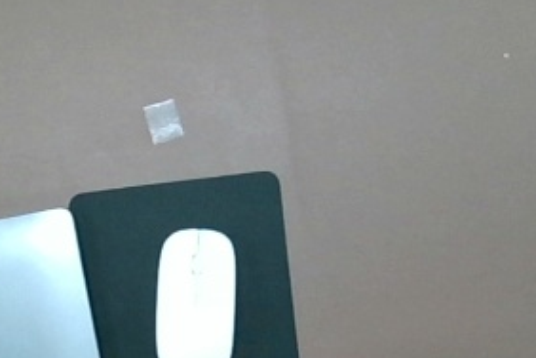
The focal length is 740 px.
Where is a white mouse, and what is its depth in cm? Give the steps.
Position in the image: (194, 303)
Opposite edges: (156, 303), (234, 303)
Size in the image = 234 − 156 = 78 px
Real size ≈ 5.9 cm
Distance from the camera = focal length × real size ÷ size in the image = 740 × 5.9 ÷ 78 = 56.0 cm
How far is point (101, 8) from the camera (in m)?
0.562
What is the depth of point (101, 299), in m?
0.569
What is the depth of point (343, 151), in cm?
56.1
